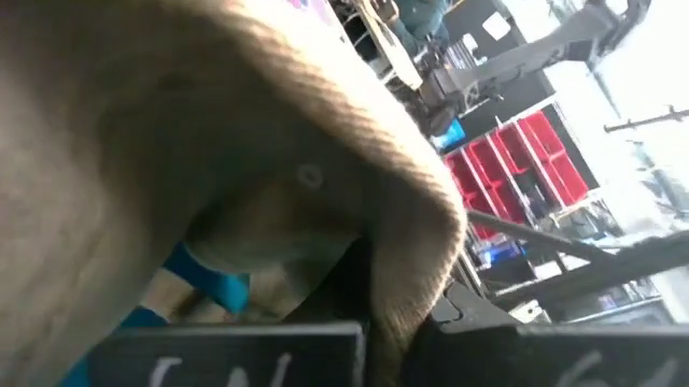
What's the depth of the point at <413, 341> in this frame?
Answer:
About 0.07 m
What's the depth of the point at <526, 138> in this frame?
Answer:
About 4.26 m
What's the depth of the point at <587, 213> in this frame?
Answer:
About 4.01 m
